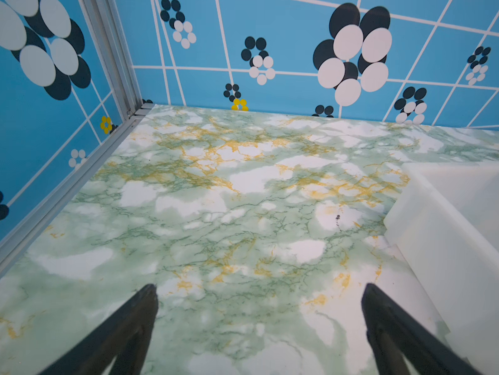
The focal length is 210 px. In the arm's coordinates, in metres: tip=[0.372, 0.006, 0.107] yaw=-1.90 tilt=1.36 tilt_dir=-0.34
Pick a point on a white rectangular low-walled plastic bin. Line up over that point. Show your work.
White rectangular low-walled plastic bin: pixel (464, 220)
Spot straight below the gripper: (247, 359)
Error right in the picture: about 0.162 m
Error up in the picture: about 0.061 m
Picture right, in the arm's axes = (cos(yaw), sin(yaw)) = (cos(-1.90), sin(-1.90)) = (-0.323, -0.946)
Picture up, in the arm's axes = (-sin(yaw), cos(yaw)) = (0.946, -0.323)
Move = error right * picture right + error up * picture up = 0.162 * (-0.323, -0.946) + 0.061 * (0.946, -0.323) = (0.005, -0.173) m
New position = tip + move = (0.372, 0.006) + (0.005, -0.173) = (0.377, -0.167) m
Distance to move = sqrt(0.005^2 + (-0.173)^2) = 0.173 m
Lined up already (within 0.02 m)? 0.173 >= 0.02, so no
